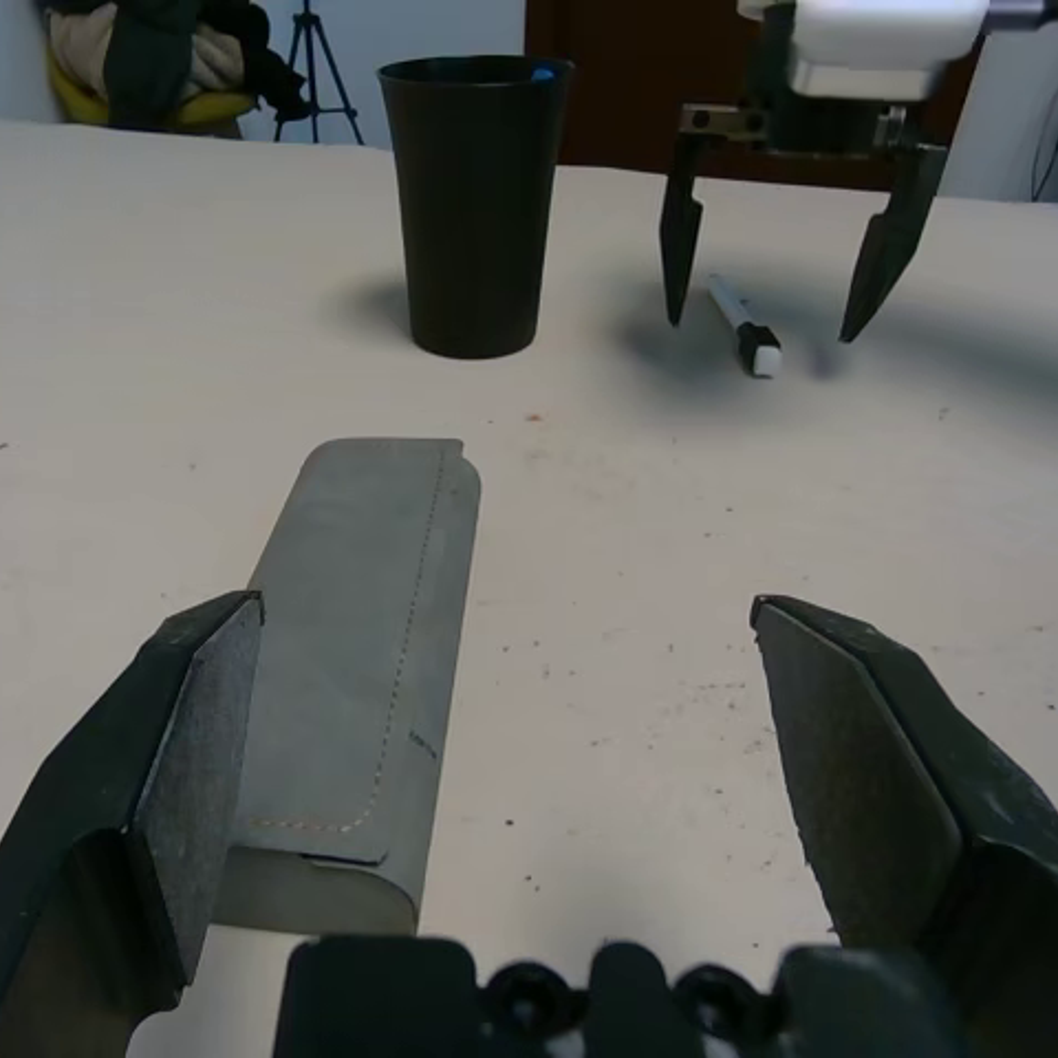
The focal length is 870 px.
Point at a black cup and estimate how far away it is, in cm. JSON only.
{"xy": [477, 122], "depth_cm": 32.4}
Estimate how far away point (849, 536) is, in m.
0.276
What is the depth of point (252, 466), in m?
0.321
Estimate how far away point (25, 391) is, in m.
0.377
